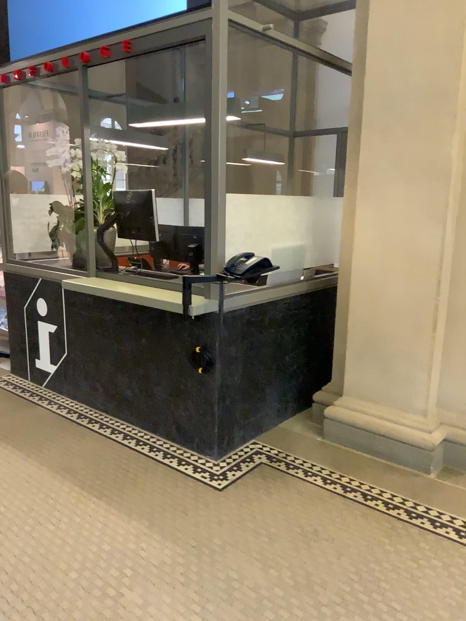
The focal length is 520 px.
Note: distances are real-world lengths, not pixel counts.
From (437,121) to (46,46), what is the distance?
8.70ft

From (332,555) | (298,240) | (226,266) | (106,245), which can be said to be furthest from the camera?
(106,245)

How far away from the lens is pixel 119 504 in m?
2.66

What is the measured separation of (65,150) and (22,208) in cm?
78

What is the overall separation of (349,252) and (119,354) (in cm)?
170

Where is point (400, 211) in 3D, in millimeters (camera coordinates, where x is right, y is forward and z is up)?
(958, 2975, 562)

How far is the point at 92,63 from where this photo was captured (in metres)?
3.31

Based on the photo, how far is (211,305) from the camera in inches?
114

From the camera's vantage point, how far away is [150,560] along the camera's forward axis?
2248mm

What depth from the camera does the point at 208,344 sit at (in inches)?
119

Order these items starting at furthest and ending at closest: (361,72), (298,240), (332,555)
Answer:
(298,240) > (361,72) > (332,555)

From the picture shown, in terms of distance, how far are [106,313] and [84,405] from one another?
771 mm

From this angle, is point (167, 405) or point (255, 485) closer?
point (255, 485)

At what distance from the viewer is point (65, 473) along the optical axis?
294 centimetres

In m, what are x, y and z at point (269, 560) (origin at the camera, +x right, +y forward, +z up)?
(0.16, 2.27, -1.10)

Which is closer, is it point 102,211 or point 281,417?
point 281,417

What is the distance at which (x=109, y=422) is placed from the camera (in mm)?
3588

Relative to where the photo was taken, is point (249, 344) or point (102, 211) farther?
point (102, 211)

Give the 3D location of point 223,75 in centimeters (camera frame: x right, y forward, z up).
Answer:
(-6, 273, 123)

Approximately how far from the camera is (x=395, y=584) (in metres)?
2.14

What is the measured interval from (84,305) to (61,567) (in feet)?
6.44

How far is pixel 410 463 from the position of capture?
3094 millimetres

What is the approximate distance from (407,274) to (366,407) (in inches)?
34.9
